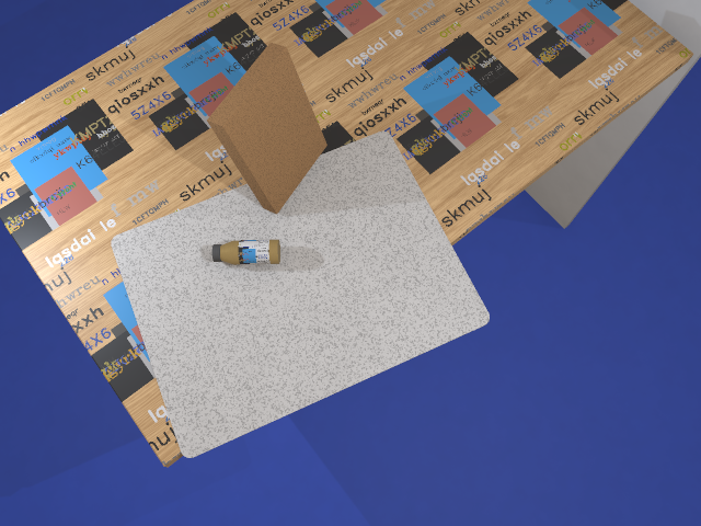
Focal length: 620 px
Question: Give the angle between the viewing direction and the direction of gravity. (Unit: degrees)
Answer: 21

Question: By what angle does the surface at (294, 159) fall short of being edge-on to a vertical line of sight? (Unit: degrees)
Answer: 16

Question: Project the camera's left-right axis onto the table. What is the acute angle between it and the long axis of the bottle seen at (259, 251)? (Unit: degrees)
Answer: 1

